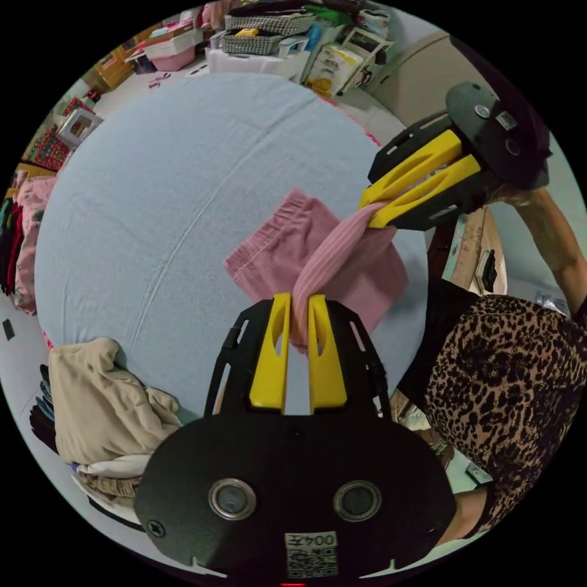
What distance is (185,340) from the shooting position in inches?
12.70

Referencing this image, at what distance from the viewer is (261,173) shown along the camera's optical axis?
0.914ft

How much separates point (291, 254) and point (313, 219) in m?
0.079

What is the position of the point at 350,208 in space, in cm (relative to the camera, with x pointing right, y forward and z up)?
(11.7, 32.5, 19.0)

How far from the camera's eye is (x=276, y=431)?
0.153 ft

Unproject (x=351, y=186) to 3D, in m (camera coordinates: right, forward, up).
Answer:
(0.120, 0.315, 0.240)

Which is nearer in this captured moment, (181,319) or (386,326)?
(181,319)

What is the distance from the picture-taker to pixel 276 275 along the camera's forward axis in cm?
31.4

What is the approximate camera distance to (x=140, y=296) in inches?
11.10

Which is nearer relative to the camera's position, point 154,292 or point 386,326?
point 154,292

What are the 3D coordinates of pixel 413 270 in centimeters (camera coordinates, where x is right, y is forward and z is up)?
(31.6, 39.6, 7.5)

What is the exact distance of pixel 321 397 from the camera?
0.209 ft

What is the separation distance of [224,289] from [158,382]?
0.316 meters

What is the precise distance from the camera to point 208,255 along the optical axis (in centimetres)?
29.7

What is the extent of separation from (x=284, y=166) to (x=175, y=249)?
0.879ft

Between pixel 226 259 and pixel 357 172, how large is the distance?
336 mm

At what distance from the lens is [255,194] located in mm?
287

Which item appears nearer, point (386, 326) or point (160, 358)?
point (160, 358)

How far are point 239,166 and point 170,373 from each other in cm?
48.2

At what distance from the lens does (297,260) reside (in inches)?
12.33

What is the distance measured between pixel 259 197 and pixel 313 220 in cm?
11.2
